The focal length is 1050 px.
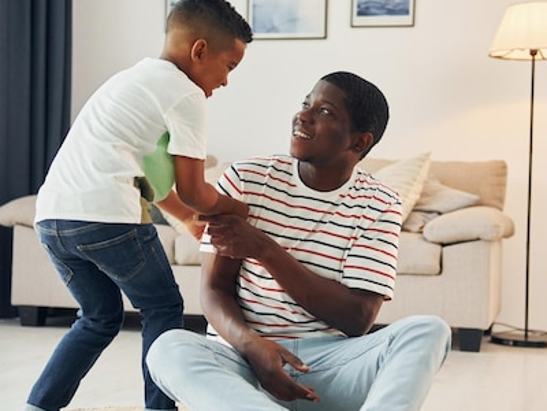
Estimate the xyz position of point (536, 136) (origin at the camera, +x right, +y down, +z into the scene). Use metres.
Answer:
(1.18, -0.31, 4.72)

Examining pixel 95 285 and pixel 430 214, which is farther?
pixel 430 214

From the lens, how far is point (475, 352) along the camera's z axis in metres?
3.92

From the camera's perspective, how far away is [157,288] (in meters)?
2.09

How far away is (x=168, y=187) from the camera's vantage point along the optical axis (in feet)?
6.89

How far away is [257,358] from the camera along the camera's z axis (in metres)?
1.94

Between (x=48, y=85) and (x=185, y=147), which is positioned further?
(x=48, y=85)

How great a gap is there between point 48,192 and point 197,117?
33cm

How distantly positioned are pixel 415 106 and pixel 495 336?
1.18m

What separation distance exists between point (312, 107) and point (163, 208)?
15.9 inches

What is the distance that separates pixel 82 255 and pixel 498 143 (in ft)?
10.1

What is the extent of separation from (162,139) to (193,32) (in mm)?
234

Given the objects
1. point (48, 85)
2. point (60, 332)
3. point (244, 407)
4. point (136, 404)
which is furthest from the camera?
point (48, 85)

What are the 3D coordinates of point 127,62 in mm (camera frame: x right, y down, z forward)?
(-721, -707, 5223)

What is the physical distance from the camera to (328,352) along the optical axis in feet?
6.61

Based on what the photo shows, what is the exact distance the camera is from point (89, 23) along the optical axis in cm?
527

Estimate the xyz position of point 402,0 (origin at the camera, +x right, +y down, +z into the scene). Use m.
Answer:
(0.59, -0.94, 4.85)

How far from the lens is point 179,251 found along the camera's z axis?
4236 mm

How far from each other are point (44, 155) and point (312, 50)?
1360mm

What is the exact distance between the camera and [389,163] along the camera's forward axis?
14.9 ft

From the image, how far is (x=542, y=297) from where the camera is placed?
471 centimetres

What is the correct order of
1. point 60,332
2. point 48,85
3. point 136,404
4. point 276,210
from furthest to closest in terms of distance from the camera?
1. point 48,85
2. point 60,332
3. point 136,404
4. point 276,210
